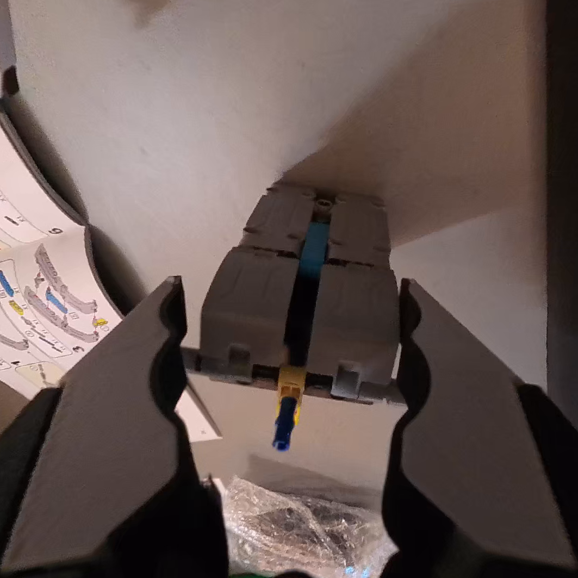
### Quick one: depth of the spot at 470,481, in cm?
6.8 centimetres

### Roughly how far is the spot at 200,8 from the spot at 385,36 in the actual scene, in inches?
2.9 inches

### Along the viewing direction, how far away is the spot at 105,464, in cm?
7.2 centimetres

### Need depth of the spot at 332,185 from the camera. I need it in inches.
8.4 inches

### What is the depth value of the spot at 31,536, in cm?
6.1 centimetres

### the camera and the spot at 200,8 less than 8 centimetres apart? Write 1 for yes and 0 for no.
0

